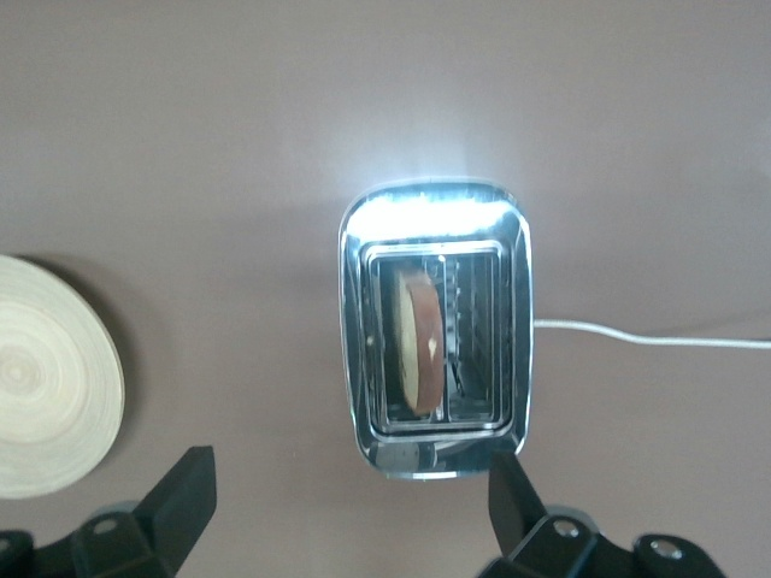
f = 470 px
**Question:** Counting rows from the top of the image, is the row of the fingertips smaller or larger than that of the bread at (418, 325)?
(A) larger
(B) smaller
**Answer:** (A) larger

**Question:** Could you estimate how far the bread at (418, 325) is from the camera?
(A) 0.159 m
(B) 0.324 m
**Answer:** (B) 0.324 m

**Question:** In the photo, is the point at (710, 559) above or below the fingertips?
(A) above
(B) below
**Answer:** (B) below

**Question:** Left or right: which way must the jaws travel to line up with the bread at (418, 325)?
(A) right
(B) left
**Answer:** (A) right

